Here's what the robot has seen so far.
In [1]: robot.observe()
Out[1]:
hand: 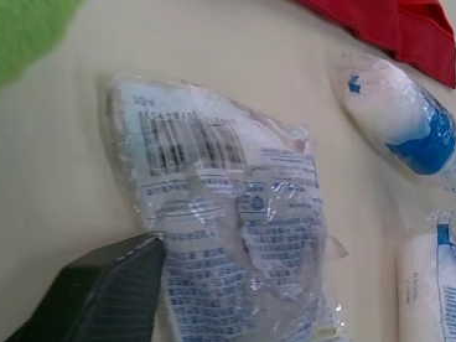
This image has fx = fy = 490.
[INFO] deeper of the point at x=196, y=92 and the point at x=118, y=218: the point at x=196, y=92
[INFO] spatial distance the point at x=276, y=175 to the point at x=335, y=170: 0.058 m
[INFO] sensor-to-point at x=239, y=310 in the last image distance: 0.109 m
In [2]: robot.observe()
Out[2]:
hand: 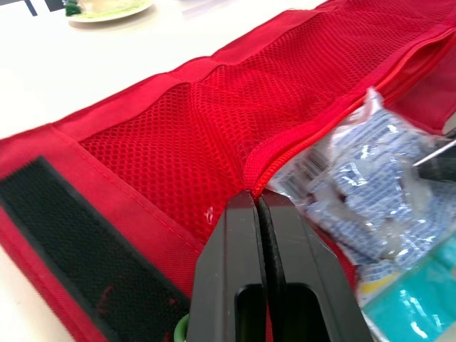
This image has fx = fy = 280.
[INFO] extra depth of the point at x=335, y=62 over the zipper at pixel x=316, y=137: 0.070 m
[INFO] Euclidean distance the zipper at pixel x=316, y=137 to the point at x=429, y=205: 0.050 m
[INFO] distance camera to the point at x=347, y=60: 0.184 m
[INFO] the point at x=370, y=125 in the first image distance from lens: 0.209 m
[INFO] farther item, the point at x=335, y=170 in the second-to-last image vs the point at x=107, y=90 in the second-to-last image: the point at x=335, y=170 in the second-to-last image
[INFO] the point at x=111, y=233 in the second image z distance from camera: 0.116 m
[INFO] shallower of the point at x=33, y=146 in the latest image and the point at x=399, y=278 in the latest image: the point at x=399, y=278 in the latest image
